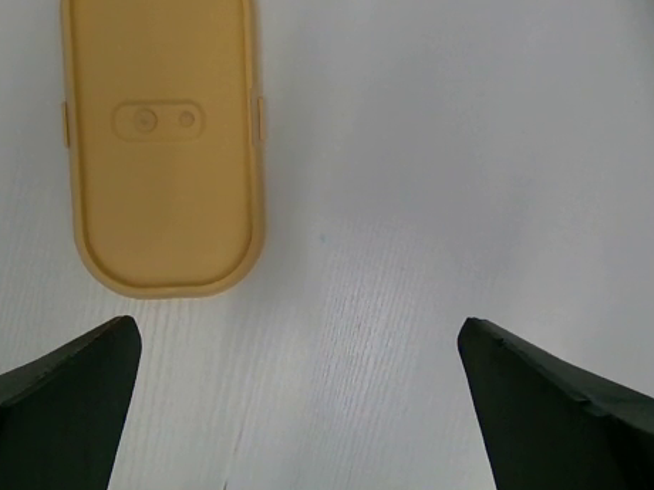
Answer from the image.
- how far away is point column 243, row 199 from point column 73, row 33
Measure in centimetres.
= 12.2
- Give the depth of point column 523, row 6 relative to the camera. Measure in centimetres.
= 31.5
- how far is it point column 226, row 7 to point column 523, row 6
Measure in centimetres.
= 16.5
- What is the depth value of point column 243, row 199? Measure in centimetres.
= 29.6
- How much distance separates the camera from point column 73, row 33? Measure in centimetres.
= 28.4
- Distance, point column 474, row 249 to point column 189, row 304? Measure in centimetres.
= 16.2
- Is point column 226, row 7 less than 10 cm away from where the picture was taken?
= No.
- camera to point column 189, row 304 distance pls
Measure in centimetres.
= 30.0
